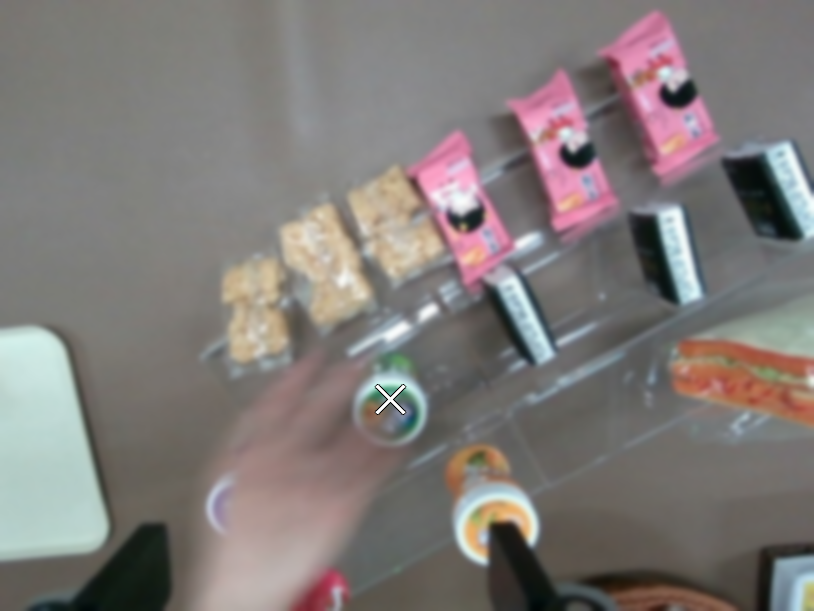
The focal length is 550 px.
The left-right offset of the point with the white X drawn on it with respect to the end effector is 2.5 cm to the right.
